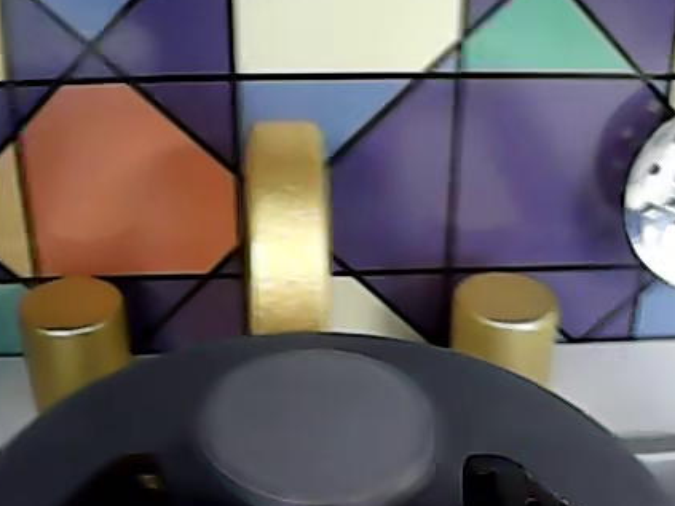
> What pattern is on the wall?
Multicolored geometric tiles with dark lines
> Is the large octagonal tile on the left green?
No, the large tile on the left is orange.
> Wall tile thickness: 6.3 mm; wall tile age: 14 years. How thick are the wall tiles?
6.3 mm
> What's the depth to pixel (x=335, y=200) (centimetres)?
26.0 centimetres.
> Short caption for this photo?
Gold fixtures against a colorful tiled wall
